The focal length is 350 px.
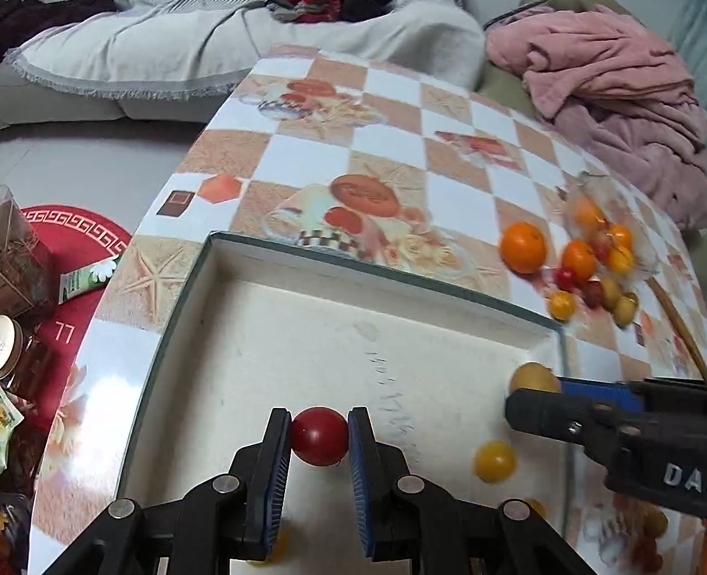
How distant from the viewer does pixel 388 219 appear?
24.0 centimetres

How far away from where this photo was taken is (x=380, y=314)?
19.4cm

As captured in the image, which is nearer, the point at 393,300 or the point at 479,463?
the point at 479,463

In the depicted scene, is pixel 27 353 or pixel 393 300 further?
pixel 27 353

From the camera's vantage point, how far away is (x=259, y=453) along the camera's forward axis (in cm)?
9.0

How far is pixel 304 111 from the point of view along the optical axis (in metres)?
0.296

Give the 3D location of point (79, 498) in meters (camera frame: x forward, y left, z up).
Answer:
(0.104, 0.132, -0.099)

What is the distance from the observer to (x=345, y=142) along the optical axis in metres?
0.279

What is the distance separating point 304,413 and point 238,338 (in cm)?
6.7

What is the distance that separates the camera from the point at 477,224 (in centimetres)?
26.3

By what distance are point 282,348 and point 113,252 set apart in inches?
14.23

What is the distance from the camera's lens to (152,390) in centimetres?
11.6

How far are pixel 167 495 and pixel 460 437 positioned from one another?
14.9 cm

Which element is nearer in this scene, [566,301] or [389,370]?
[389,370]

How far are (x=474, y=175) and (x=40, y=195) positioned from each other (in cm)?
131.7

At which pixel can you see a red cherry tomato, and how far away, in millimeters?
(319, 435), 110 millimeters

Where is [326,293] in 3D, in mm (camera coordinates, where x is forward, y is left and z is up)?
(189, 15, -3)

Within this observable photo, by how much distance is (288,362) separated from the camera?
0.544ft
